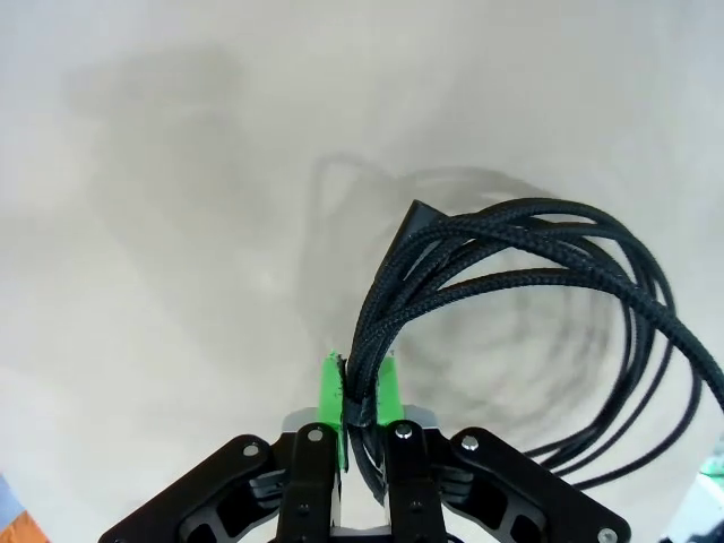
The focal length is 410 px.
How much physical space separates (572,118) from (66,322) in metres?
0.261

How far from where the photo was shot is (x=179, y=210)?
158mm

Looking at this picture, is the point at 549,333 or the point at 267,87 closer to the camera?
the point at 267,87

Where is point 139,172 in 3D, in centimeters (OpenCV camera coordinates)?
(-9.3, -4.5, 15.1)

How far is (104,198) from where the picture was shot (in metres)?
0.154

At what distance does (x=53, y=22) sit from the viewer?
4.86 inches

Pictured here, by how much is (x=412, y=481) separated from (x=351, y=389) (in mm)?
58

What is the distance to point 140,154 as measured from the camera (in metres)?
0.149

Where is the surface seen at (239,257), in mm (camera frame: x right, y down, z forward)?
(-51, -9, 166)

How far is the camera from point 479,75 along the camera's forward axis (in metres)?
0.144

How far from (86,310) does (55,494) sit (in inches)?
7.33

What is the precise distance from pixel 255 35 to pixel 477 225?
0.364 ft

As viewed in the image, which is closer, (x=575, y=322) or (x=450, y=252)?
(x=450, y=252)

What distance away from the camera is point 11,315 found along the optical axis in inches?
6.72

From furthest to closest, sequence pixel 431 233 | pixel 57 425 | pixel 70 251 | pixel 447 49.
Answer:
pixel 57 425
pixel 70 251
pixel 447 49
pixel 431 233

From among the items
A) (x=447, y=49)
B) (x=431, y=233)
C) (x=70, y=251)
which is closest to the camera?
(x=431, y=233)

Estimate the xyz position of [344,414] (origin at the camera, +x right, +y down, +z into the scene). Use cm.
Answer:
(-0.5, 4.4, 12.8)

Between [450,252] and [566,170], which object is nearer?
[450,252]

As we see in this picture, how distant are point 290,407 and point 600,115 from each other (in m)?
0.199

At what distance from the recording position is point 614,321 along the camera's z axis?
184 millimetres

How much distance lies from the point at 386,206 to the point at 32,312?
194 mm

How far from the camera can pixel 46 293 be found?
0.167m

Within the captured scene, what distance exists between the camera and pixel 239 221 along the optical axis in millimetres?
161
